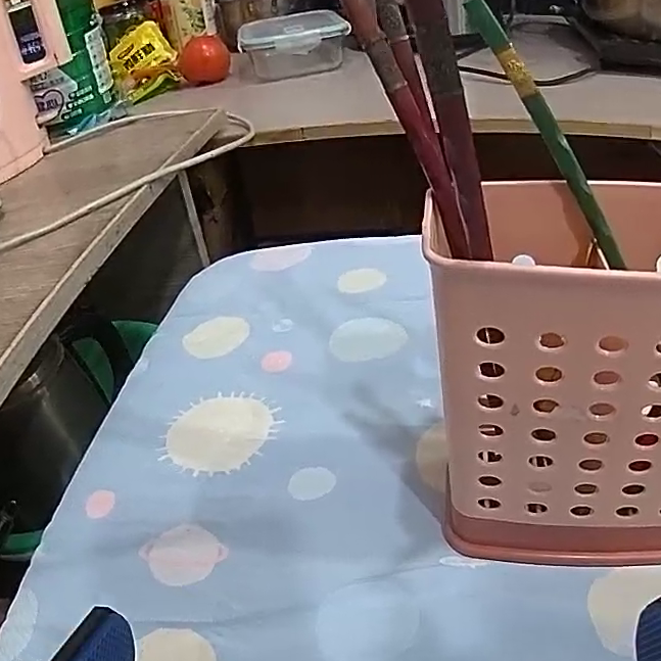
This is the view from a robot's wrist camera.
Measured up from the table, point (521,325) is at 12.2 centimeters.
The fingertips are 12.0 centimeters off the table.
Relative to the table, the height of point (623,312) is 13.0 centimeters.
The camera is 23.6 centimeters above the table.
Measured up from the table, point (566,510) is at 3.2 centimeters.
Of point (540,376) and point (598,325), point (598,325) is higher.
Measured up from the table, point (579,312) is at 12.9 centimeters.
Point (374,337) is 0.0 centimeters above the table.
